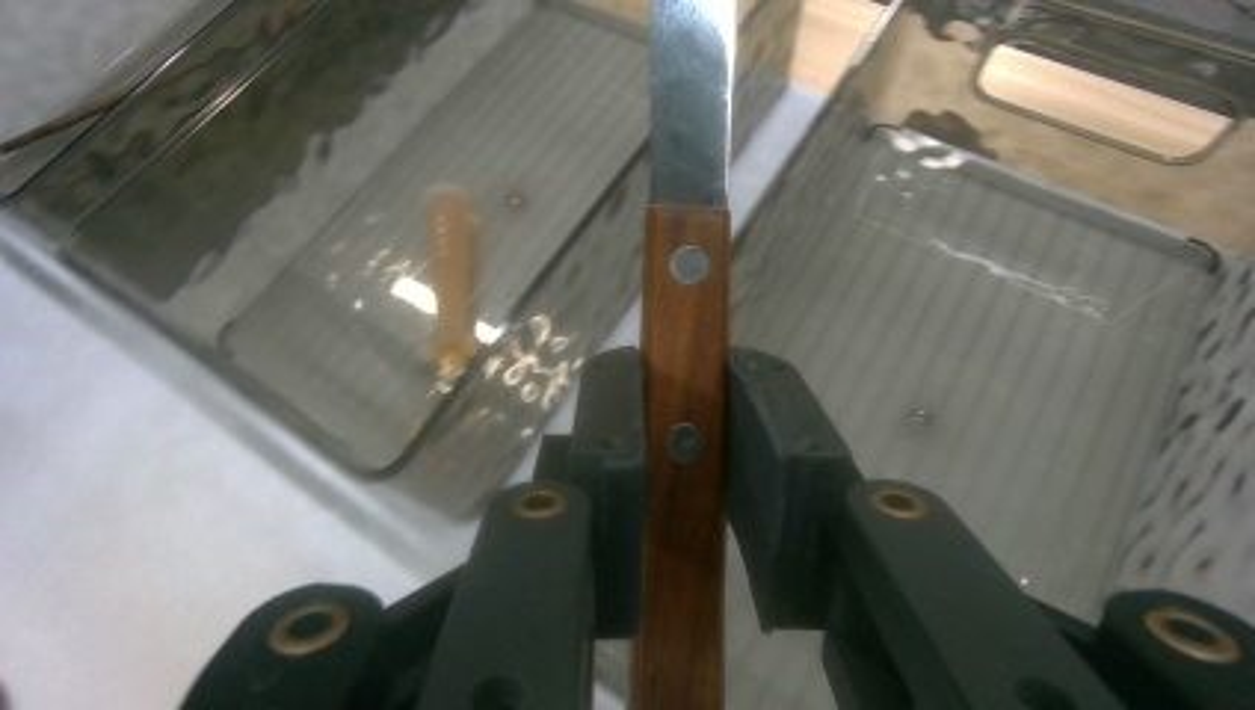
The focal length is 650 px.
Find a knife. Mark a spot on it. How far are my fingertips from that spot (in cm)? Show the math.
Where the fingertips would meet: pixel (677, 393), depth ≈ 11.2 cm
Knife: pixel (685, 297), depth ≈ 8.5 cm
Forward = object depth − fingertip depth = 8.5 − 11.2 = -2.7 cm
Right of the fingertips ≈ -0.1 cm
Down from the fingertips ≈ -1.4 cm
Straight-line distance = √(forward² + right² + down²) = √((-2.7)² + (-0.1)² + (-1.4)²) = 3.0 cm
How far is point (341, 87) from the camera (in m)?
0.277
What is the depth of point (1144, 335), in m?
0.247
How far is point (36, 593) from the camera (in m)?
0.243
